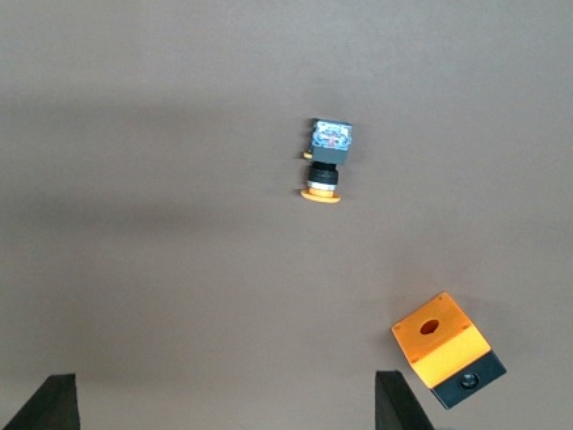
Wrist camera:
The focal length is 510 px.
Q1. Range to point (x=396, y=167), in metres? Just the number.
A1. 0.51

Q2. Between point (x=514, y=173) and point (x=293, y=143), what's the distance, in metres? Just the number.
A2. 0.22

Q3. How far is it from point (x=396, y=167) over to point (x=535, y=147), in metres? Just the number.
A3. 0.14

